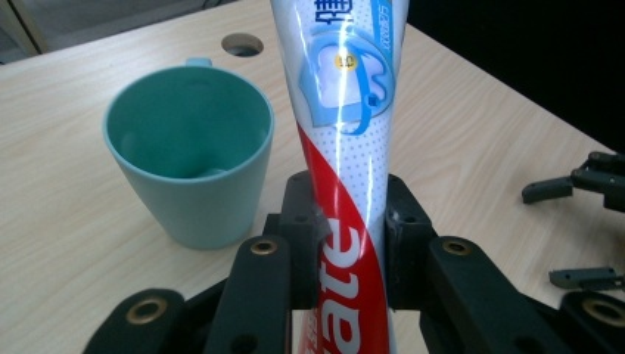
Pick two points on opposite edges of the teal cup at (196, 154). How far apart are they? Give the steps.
Real size ~ 8.3 cm
Opposite edges: (137, 192), (270, 108)
Size in the image = sqrt((270 - 137)**2 + (192 - 108)**2) = 157 px
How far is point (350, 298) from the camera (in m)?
0.081
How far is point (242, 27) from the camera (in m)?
0.406
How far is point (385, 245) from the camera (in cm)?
8.5
